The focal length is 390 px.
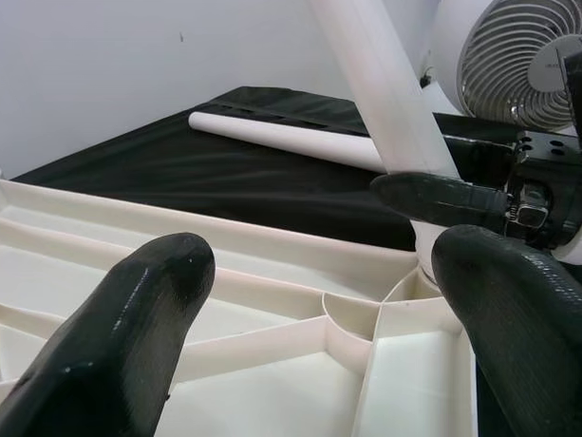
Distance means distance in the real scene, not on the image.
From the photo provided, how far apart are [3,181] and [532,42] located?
0.586 metres

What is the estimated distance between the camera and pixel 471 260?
3.36 inches

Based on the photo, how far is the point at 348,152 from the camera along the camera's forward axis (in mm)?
435

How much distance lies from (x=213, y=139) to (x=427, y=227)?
0.365m

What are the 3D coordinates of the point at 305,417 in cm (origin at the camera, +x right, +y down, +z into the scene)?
(0.8, 11.1, 21.7)

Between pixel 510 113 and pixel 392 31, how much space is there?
365 millimetres

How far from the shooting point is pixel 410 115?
21.2 cm

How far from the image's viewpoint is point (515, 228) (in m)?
0.200

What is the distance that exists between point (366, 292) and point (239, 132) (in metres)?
0.301

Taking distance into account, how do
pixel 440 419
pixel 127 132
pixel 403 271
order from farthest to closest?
pixel 127 132
pixel 403 271
pixel 440 419

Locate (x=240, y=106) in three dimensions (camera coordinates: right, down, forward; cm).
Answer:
(-7.6, -17.0, 58.8)

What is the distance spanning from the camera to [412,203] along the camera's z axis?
0.216 meters

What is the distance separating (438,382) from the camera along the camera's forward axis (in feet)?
0.715

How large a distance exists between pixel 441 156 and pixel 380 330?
0.360ft

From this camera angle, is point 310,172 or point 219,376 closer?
point 219,376

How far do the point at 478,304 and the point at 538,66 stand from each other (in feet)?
1.579

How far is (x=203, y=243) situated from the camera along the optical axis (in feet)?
0.316

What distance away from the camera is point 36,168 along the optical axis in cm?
48.3

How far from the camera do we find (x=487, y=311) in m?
0.081

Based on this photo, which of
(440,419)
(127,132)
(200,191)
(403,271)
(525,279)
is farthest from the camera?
(127,132)

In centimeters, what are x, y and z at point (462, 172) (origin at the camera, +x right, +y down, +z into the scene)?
(10.1, -2.7, 22.8)

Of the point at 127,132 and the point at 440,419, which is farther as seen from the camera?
the point at 127,132

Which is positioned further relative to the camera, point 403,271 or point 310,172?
point 310,172
